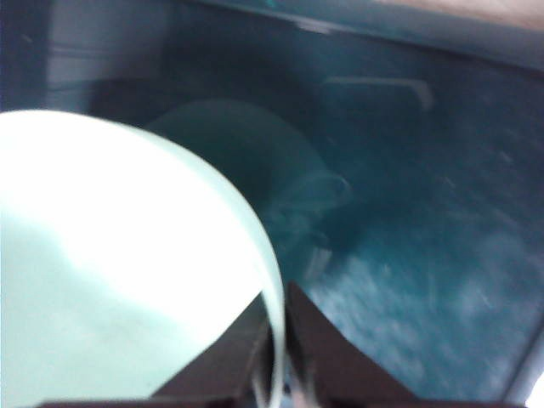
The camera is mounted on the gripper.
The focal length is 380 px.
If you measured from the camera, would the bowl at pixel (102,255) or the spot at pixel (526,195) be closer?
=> the spot at pixel (526,195)
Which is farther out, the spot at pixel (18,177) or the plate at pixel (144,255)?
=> Probably the plate at pixel (144,255).
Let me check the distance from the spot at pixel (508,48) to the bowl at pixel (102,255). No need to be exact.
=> Somewhere around 16 centimeters.
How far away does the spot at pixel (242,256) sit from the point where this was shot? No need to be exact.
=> 14 centimeters, roughly.
